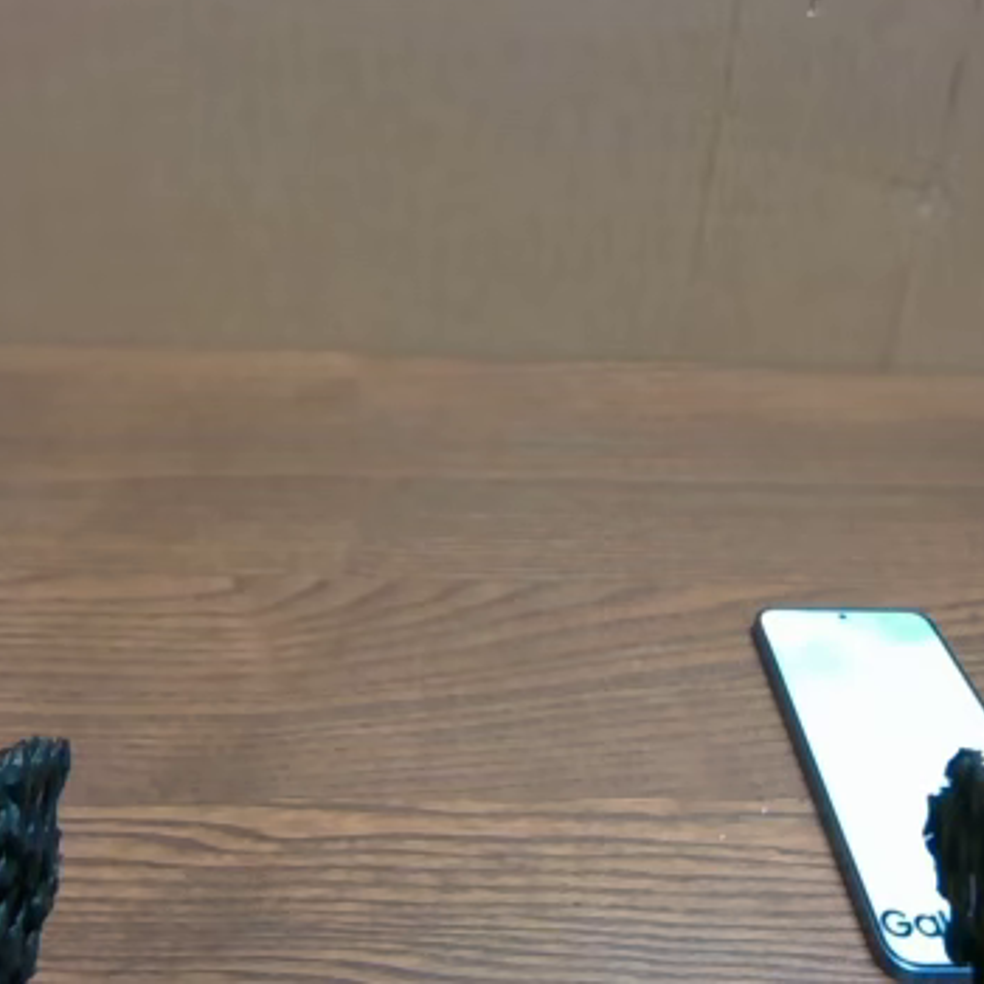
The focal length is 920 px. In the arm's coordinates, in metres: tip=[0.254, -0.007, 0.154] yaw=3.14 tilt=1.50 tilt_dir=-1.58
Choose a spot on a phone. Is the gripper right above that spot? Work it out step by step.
Phone: pixel (881, 701)
Going straight down, the gripper lands: below the image
Error right in the image ≈ 0.148 m
Error up in the image ≈ 0.186 m
Image right, in the arm's axes = (cos(yaw), sin(yaw)) = (cos(3.14), sin(3.14)) = (-1.000, 0.002)
Image up, in the arm's axes = (-sin(yaw), cos(yaw)) = (-0.002, -1.000)
Move = error right × image right + error up × image up = 0.148 × (-1.000, 0.002) + 0.186 × (-0.002, -1.000) = (-0.148, -0.186) m
Goal = tip + move = (0.254, -0.007) + (-0.148, -0.186) = (0.106, -0.193) m
Distance to move = √((-0.148)² + (-0.186)²) = 0.238 m
Lined up (within 0.02 m)? 0.238 ≥ 0.02, so no
